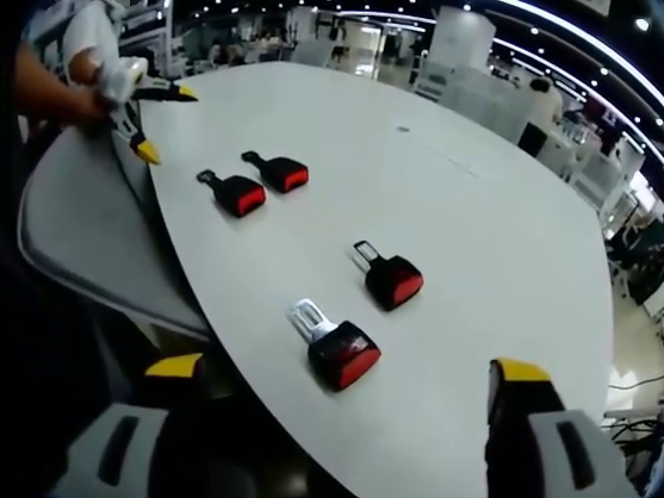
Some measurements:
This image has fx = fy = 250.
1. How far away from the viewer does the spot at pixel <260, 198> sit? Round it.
The scene depth at the spot at pixel <260, 198> is 32cm.
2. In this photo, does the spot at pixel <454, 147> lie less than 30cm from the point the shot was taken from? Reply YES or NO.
NO.
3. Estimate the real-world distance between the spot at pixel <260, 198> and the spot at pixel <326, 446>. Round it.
Taking depth into account, the spot at pixel <260, 198> and the spot at pixel <326, 446> are 30cm apart.
